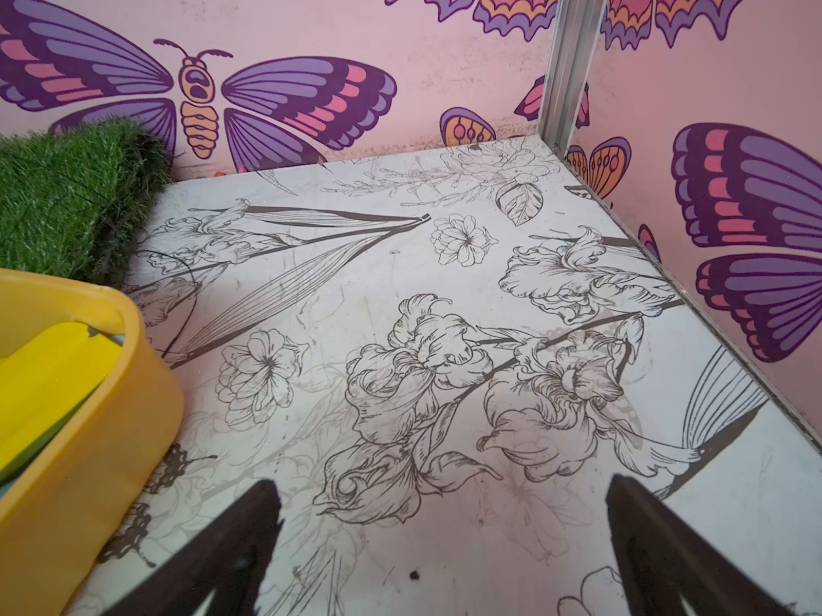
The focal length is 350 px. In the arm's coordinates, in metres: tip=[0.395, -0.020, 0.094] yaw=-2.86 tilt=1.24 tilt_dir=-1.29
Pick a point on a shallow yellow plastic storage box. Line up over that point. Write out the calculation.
Shallow yellow plastic storage box: pixel (74, 505)
Going straight down, the gripper lands at: (445, 563)
Offset right in the picture ≈ -0.151 m
Offset up in the picture ≈ 0.011 m
Picture right, in the arm's axes = (cos(yaw), sin(yaw)) = (cos(-2.86), sin(-2.86)) = (-0.961, -0.278)
Picture up, in the arm's axes = (-sin(yaw), cos(yaw)) = (0.278, -0.961)
Move = offset right × picture right + offset up × picture up = -0.151 × (-0.961, -0.278) + 0.011 × (0.278, -0.961) = (0.148, 0.031) m
New position = tip + move = (0.395, -0.020) + (0.148, 0.031) = (0.543, 0.011) m
Length of the move = √(0.148² + 0.031²) = 0.151 m
Lined up before the move (within 0.02 m)? 0.151 ≥ 0.02, so no
